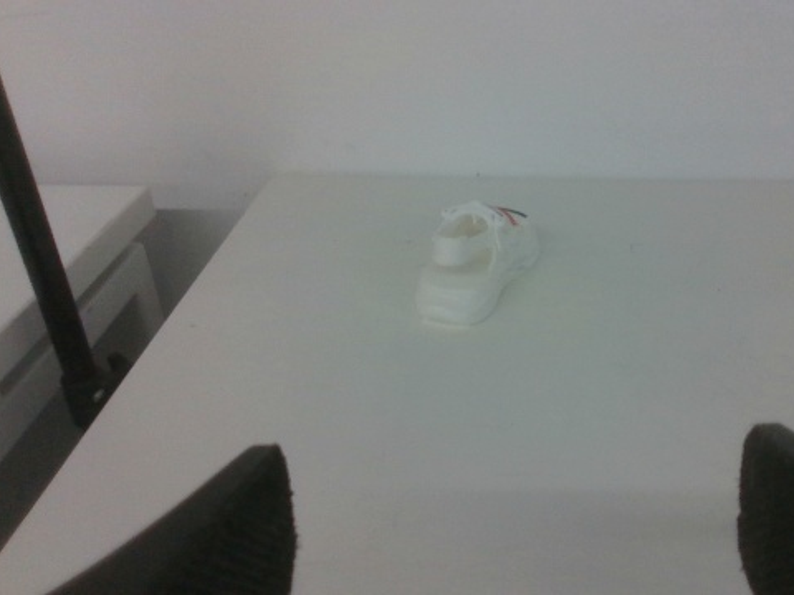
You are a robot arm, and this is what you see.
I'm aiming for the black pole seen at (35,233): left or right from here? left
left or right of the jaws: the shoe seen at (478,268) left
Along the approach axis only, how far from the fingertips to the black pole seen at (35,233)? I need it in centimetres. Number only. 31.8
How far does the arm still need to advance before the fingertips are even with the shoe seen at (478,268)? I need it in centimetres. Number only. 34.7
